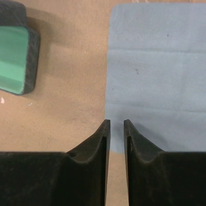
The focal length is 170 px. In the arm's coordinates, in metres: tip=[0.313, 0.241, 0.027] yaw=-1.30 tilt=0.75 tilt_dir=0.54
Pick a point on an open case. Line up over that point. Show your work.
Open case: pixel (2, 56)
Where the gripper would land: (121, 118)
Gap right in the picture: about -0.128 m
Gap up in the picture: about 0.063 m
Picture right, in the arm's axes = (cos(yaw), sin(yaw)) = (cos(-1.30), sin(-1.30)) = (0.267, -0.964)
Picture up, in the arm's axes = (-sin(yaw), cos(yaw)) = (0.964, 0.267)
Move = gap right * picture right + gap up * picture up = -0.128 * (0.267, -0.964) + 0.063 * (0.964, 0.267) = (0.027, 0.140) m
Goal = tip + move = (0.313, 0.241) + (0.027, 0.140) = (0.340, 0.381) m
Distance to move = sqrt(0.027^2 + 0.140^2) = 0.143 m
Lined up before moving (within 0.02 m)? 0.143 >= 0.02, so no
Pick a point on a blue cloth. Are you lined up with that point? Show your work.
Blue cloth: pixel (184, 68)
Where the gripper would land: (121, 118)
Gap right in the picture: about 0.056 m
Gap up in the picture: about 0.048 m
Picture right, in the arm's axes = (cos(yaw), sin(yaw)) = (cos(-1.30), sin(-1.30)) = (0.267, -0.964)
Picture up, in the arm's axes = (-sin(yaw), cos(yaw)) = (0.964, 0.267)
Move = gap right * picture right + gap up * picture up = 0.056 * (0.267, -0.964) + 0.048 * (0.964, 0.267) = (0.061, -0.041) m
Goal = tip + move = (0.313, 0.241) + (0.061, -0.041) = (0.374, 0.200) m
Distance to move = sqrt(0.061^2 + (-0.041)^2) = 0.073 m
Lined up (within 0.02 m)? 0.073 >= 0.02, so no
